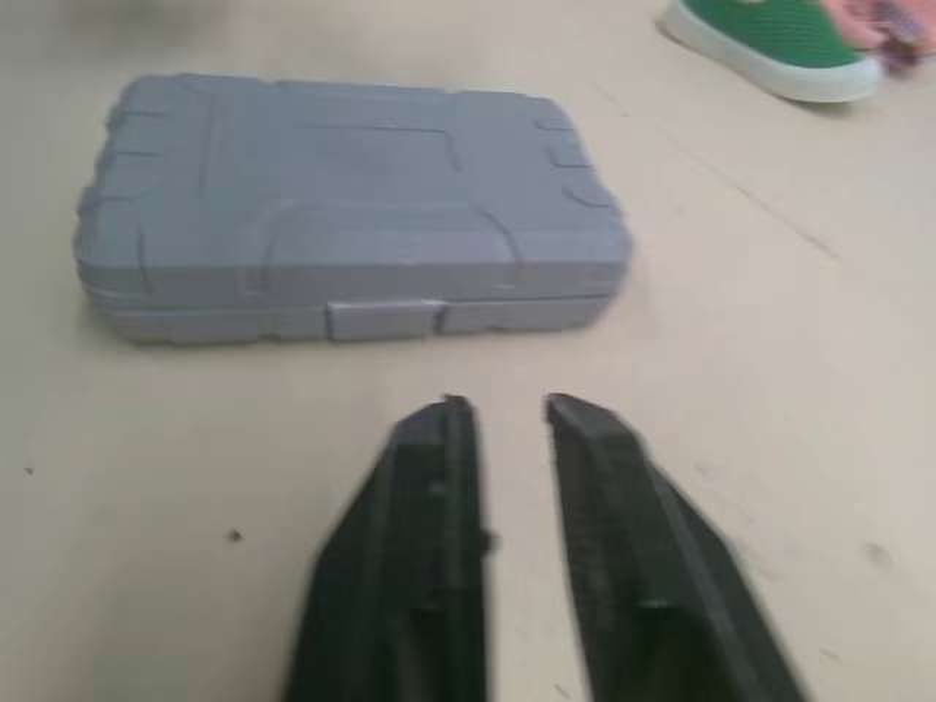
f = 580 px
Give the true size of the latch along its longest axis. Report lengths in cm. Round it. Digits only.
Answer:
4
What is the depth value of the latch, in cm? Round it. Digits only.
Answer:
19
